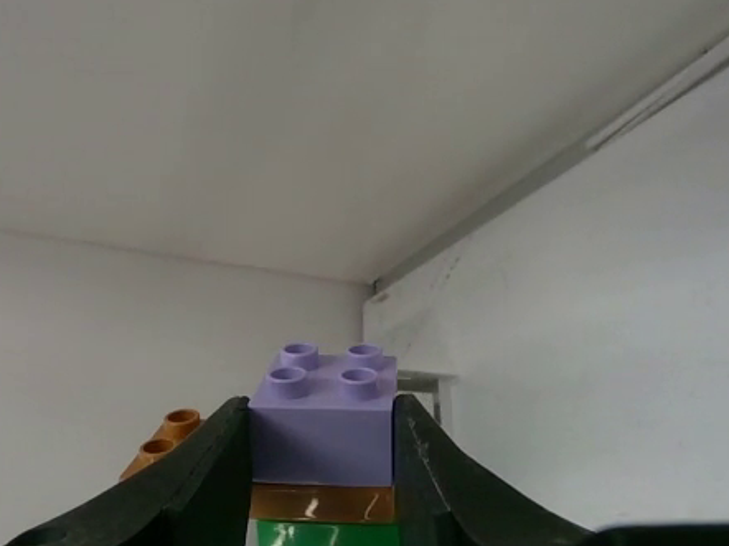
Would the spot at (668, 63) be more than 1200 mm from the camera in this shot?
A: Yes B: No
B: No
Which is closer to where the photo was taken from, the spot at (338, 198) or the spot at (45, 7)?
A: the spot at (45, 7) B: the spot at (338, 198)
A: the spot at (45, 7)
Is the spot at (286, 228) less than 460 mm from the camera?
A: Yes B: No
B: No
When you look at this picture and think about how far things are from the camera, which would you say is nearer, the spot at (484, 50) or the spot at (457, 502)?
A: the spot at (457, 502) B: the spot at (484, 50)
A: the spot at (457, 502)
